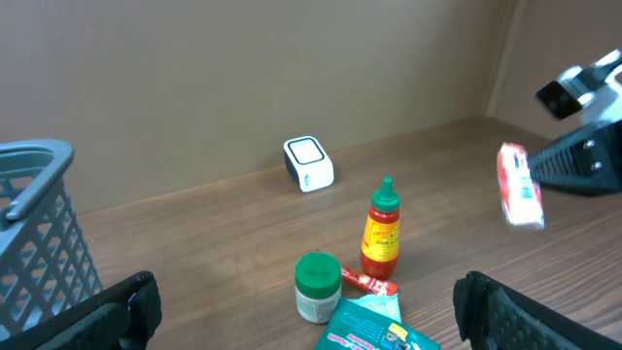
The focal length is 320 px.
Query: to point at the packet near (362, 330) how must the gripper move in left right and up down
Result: 0.063m right, 0.275m down.
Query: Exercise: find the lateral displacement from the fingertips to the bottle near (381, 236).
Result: 0.104m right.
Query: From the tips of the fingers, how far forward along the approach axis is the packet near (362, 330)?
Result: ~0.199m.
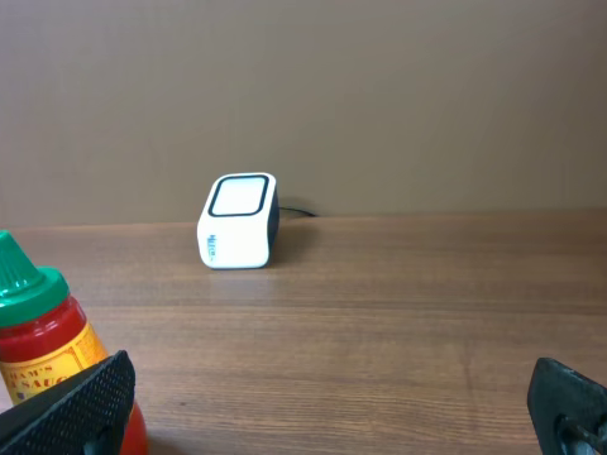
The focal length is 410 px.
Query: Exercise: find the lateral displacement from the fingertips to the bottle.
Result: 0.148m left.
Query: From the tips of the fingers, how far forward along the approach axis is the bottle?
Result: ~0.093m.
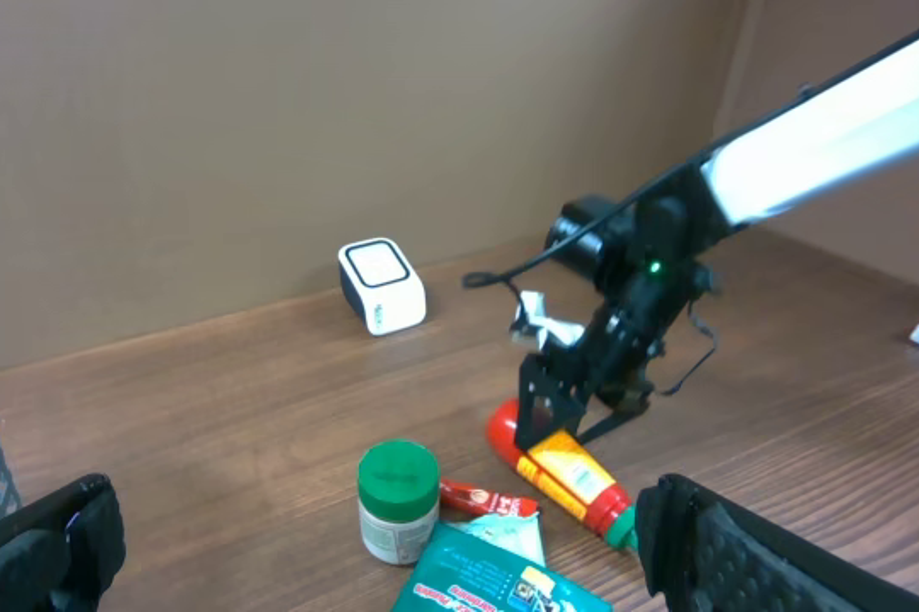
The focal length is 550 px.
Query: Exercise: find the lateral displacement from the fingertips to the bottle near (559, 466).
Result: 0.148m right.
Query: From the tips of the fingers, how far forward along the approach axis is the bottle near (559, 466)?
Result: ~0.296m.
